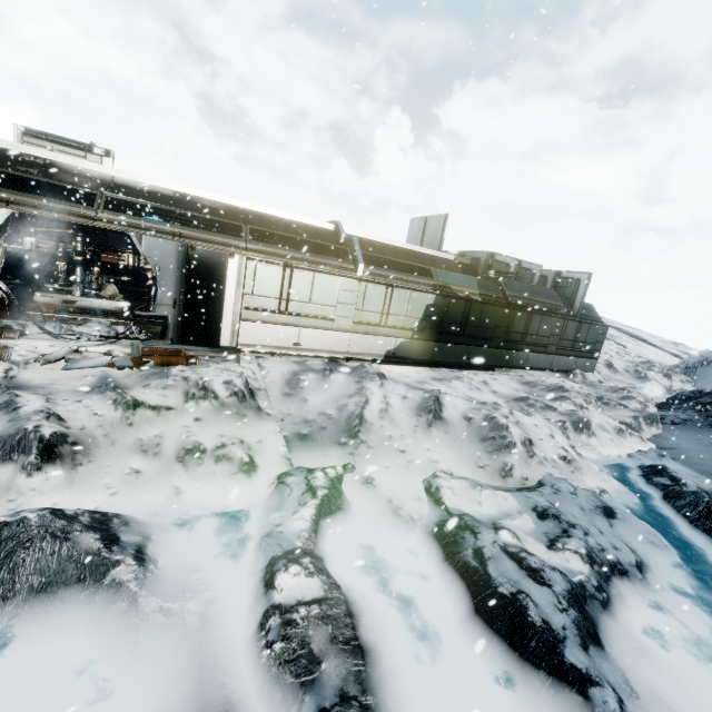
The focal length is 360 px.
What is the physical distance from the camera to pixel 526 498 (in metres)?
7.05

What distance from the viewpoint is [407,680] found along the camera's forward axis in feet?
12.3

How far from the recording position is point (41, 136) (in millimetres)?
11789

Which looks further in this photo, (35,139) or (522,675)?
(35,139)

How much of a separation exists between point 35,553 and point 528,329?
16603 mm

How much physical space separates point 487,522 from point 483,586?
5.08 ft

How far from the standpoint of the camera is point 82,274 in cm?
1415

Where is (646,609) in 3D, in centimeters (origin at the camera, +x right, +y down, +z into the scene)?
(426, 371, 521)

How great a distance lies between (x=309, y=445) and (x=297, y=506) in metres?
1.89

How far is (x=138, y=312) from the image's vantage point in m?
8.70

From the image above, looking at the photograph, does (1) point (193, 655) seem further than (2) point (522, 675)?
No

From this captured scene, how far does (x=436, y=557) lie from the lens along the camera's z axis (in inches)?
210

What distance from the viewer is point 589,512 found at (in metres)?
7.09

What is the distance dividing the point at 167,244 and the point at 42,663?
8098 millimetres

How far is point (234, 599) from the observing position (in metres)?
4.28

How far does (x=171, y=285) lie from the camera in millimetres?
9258

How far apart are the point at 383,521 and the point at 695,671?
4268mm

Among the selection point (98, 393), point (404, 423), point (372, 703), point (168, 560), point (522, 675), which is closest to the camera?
point (372, 703)

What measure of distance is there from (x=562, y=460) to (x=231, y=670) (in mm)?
8235

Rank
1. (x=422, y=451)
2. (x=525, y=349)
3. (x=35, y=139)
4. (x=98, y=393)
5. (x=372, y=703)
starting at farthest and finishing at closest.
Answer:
(x=525, y=349), (x=35, y=139), (x=422, y=451), (x=98, y=393), (x=372, y=703)

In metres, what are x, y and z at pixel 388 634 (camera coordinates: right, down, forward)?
(0.38, 3.25, 4.15)

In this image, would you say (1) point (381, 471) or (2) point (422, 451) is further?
(2) point (422, 451)

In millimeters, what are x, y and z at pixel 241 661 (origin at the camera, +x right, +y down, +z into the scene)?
(-1159, 3105, 3619)
